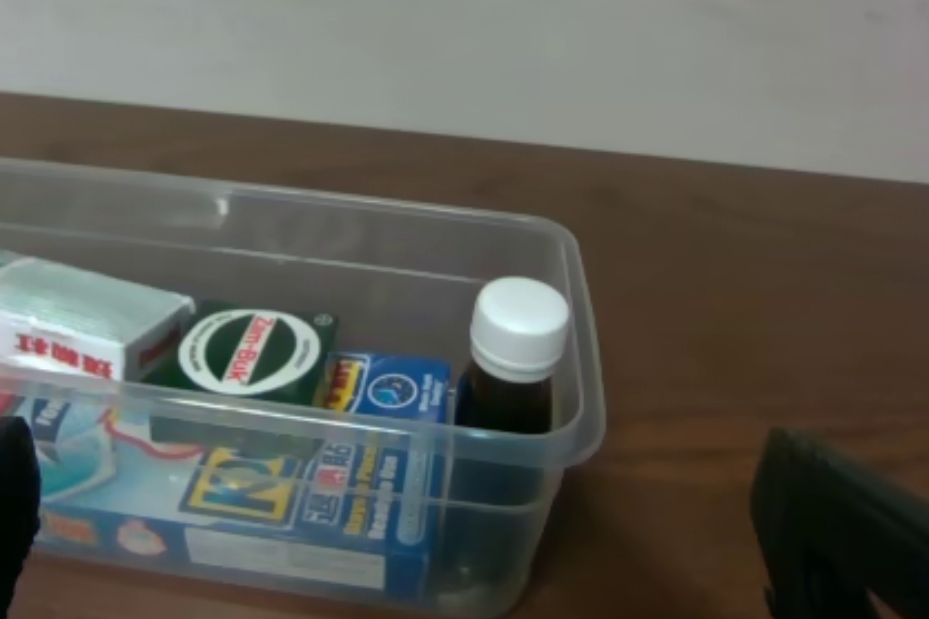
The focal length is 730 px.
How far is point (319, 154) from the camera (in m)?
0.58
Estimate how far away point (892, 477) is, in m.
0.32
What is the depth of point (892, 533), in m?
0.07
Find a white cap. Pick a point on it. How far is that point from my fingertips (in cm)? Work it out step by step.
Where the fingertips would meet: at (393, 483), depth ~ 9.5 cm
White cap: at (522, 308), depth ~ 22.7 cm
Forward = object depth - fingertip depth = 22.7 - 9.5 = 13.2 cm
Right of the fingertips ~ 4.0 cm
Down from the fingertips ~ -0.6 cm
Distance = sqrt(forward**2 + right**2 + down**2) = sqrt(13.2**2 + 4.0**2 + (-0.6)**2) = 13.8 cm
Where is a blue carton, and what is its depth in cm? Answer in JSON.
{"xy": [324, 517], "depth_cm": 24.5}
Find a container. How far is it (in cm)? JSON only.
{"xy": [388, 263], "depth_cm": 32.9}
